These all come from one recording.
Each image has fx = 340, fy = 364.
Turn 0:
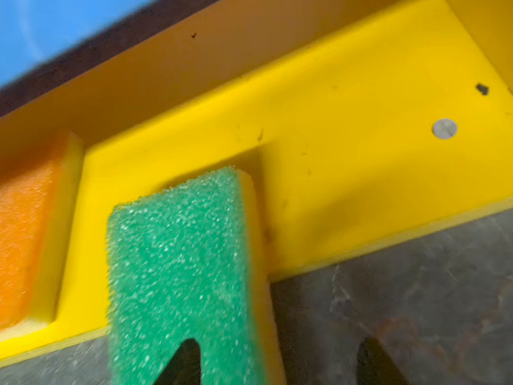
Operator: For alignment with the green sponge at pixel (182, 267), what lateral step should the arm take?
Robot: 1.4 inches left.
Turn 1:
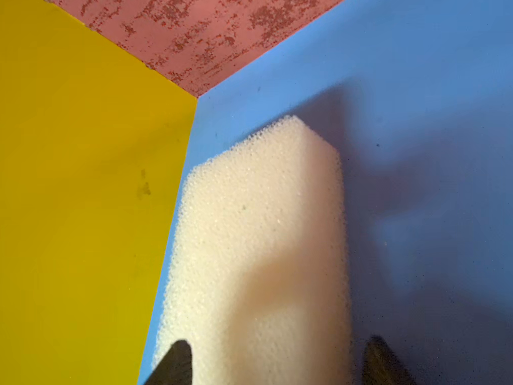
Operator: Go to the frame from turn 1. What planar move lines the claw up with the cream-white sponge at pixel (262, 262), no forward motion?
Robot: 0.1 inches left, 0.4 inches up.
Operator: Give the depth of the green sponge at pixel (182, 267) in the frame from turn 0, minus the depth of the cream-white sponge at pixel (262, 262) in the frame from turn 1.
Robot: 1.2 inches.
